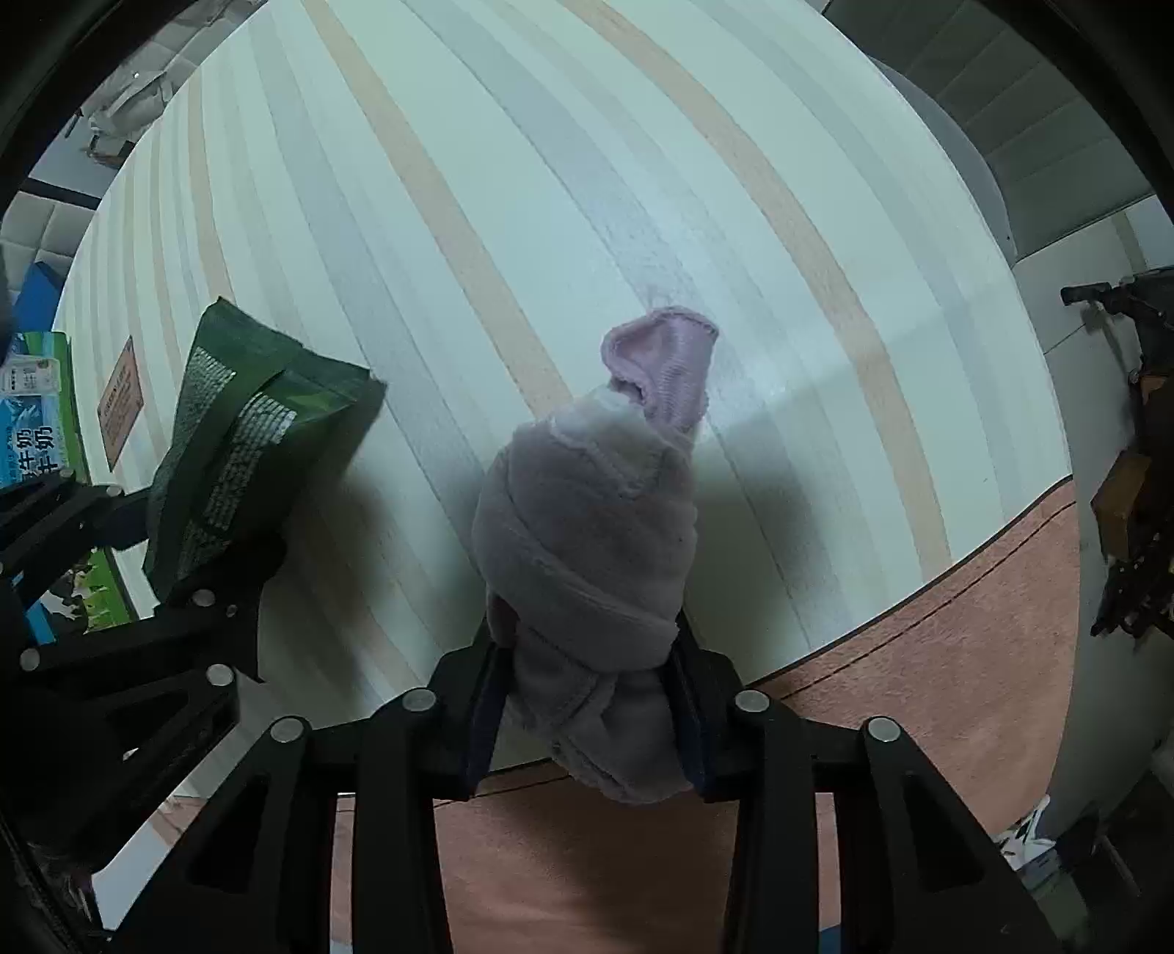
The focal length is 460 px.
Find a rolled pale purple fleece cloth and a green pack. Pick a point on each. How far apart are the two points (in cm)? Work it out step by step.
Rolled pale purple fleece cloth: at (588, 529), depth ≈ 8.4 cm
Green pack: at (243, 434), depth ≈ 9.8 cm
Gap across the image ≈ 9.7 cm
Depth gap = 9.8 - 8.4 = 1.4 cm
Distance = sqrt(gap across the image^2 + depth gap^2) = sqrt(9.7^2 + 1.4^2) = 9.8 cm
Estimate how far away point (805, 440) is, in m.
0.10
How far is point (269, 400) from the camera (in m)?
0.10
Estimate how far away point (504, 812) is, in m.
0.14
